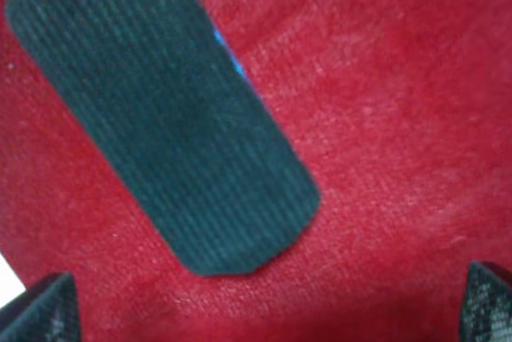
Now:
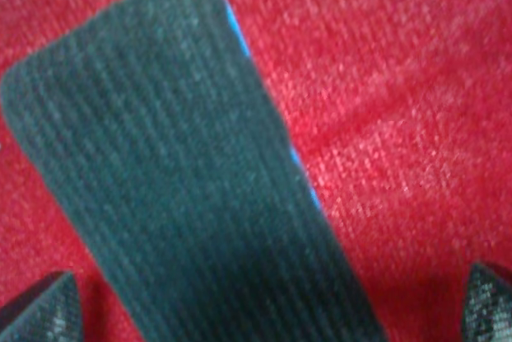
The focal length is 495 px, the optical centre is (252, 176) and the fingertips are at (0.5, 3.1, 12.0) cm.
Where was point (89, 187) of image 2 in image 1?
[72, 67]
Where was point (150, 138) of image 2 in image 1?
[107, 23]
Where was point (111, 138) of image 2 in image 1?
[81, 26]
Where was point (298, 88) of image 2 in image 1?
out of view
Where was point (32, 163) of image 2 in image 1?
[32, 56]
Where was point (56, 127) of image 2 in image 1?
[44, 24]
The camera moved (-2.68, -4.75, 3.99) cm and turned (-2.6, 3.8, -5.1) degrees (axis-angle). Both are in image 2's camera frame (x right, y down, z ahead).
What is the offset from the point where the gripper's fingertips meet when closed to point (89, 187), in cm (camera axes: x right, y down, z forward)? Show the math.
Same point in image 1: (72, 67)
Lens distortion: small
Without the rotation = (72, 67) rotated by (2.6, -3.8, 5.1) degrees = (43, 22)
Shift in y = 22 - 187 = -165 px
Pixels from centre = 22 - 176 = -154 px
Depth = (focal length * move down - pixels from centre * move ahead) / shift = (495 * (-4.75) - (-154) * 3.99) / (-165) = (-2351.25 - (-614.46)) / (-165) = -1736.79 / (-165) = 10.5 cm
Right of the camera = (x - centre x) * depth / focal length = (89 - 252) * 10.5 / 495 = -3.5 cm
Down from the camera = (y - centre y) * depth / focal length = (187 - 176) * 10.5 / 495 = 0.2 cm
From the fingertips = (right, down, depth) - fingertips = (-3.5, 0.2, 10.5) - (0.5, 3.1, 12.0) = (-4.0, -2.9, -1.5) cm
Between the fingers? no
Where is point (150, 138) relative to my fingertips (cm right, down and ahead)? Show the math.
Same point in image 1: (107, 23)
Lens distortion: small
Without the rotation = (107, 23) rotated by (2.6, -3.8, 5.1) degrees = (84, -20)
Shift in y = -20 - 138 = -158 px
Pixels from centre = -20 - 176 = -196 px
Depth = (focal length * move down - pixels from centre * move ahead) / shift = (495 * (-4.75) - (-196) * 3.99) / (-158) = (-2351.25 - (-782.04)) / (-158) = -1569.21 / (-158) = 9.9 cm
Right of the camera = (x - centre x) * depth / focal length = (150 - 252) * 9.9 / 495 = -2.0 cm
Down from the camera = (y - centre y) * depth / focal length = (138 - 176) * 9.9 / 495 = -0.8 cm
From the fingertips = (right, down, depth) - fingertips = (-2.0, -0.8, 9.9) - (0.5, 3.1, 12.0) = (-2.5, -3.9, -2.1) cm
Between the fingers? no
